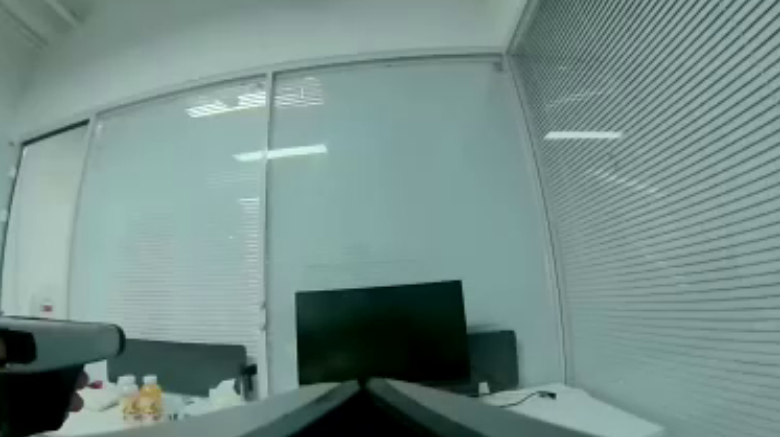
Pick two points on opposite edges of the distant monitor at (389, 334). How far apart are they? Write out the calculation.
Physical size ≈ 65.1 cm
Edges: (298, 339), (465, 331)
Size in pixels = sqrt((465 - 298)^2 + (339 - 331)^2) = 167 px
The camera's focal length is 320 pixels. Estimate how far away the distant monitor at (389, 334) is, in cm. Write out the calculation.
Distance from the camera = focal length * physical size / size in pixels = 320 * 65.1 / 167 = 124.7 cm
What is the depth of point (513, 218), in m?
1.390
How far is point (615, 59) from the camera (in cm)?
74.8
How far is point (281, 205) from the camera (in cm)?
148.7
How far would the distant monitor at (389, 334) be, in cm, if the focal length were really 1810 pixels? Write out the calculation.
Distance from the camera = focal length * physical size / size in pixels = 1810 * 65.1 / 167 = 705.6 cm
